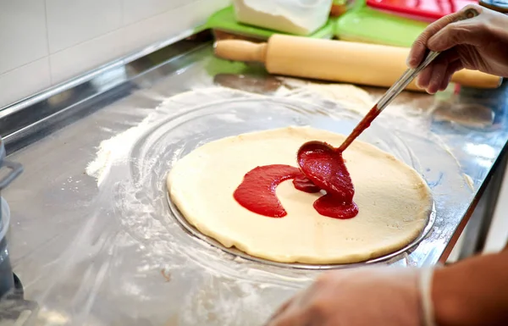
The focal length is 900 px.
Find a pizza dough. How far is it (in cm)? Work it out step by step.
Pixel: (301, 223)
Opposite edges: (167, 183), (428, 213)
Size in pixels = sqrt((428 - 167)^2 + (213 - 183)^2) = 263 px
Actual size: about 30.7 cm
Distance from the camera = focal length * actual size / size in pixels = 900 * 30.7 / 263 = 105.1 cm
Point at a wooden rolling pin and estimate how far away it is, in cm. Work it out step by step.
Pixel: (337, 60)
Opposite edges: (215, 47), (499, 80)
Size in pixels = sqrt((499 - 215)^2 + (80 - 47)^2) = 286 px
Actual size: about 43.1 cm
Distance from the camera = focal length * actual size / size in pixels = 900 * 43.1 / 286 = 135.6 cm
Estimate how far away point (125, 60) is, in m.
1.301
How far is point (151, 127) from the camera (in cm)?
118.5
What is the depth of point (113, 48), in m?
1.286
